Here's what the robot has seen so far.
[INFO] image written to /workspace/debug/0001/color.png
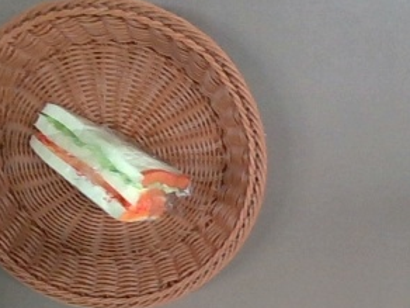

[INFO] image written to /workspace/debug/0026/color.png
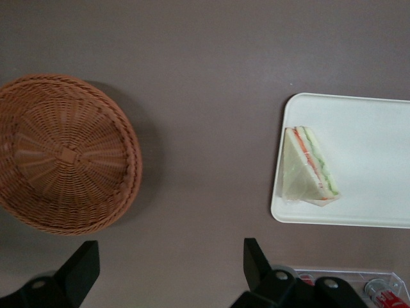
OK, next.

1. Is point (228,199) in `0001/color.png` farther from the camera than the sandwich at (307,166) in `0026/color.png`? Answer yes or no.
yes
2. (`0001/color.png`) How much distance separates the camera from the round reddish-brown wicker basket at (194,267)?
0.536 m
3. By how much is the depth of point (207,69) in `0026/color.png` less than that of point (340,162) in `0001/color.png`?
0.110 m
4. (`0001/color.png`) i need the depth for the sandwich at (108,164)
0.455 m
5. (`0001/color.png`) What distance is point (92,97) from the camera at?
0.530 m
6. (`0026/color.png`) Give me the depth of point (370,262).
0.560 m
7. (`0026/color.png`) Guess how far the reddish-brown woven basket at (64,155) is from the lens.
0.471 m
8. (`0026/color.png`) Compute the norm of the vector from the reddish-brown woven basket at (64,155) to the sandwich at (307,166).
0.446 m
